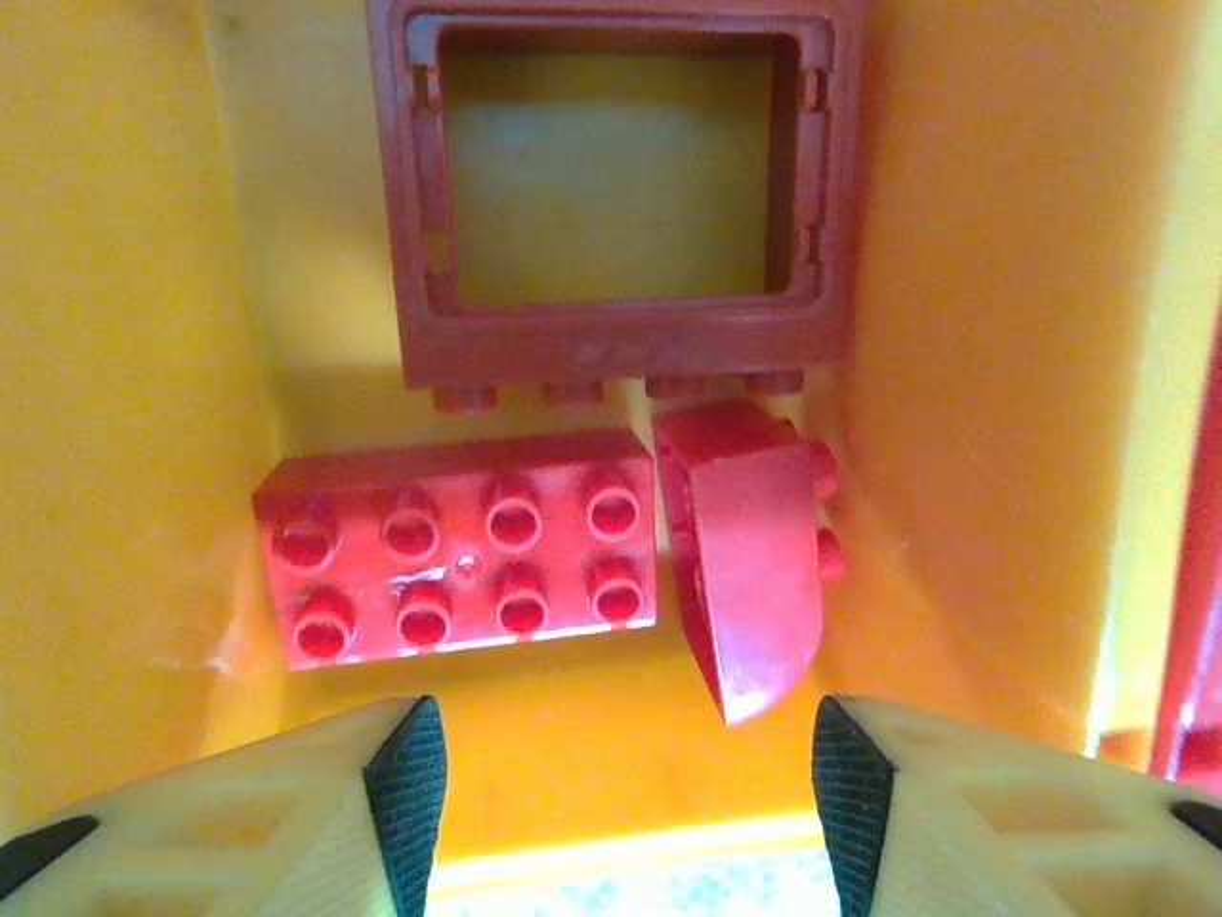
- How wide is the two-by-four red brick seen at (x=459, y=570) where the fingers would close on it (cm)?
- Somewhere near 3.5 cm.
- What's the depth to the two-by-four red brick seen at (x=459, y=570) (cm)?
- It's 12.3 cm away.
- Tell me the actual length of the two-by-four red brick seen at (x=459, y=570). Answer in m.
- 0.062 m.
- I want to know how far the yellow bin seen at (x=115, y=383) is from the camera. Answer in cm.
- That's 8.7 cm.
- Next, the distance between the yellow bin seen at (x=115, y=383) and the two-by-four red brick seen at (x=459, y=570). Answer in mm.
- 56 mm or so.
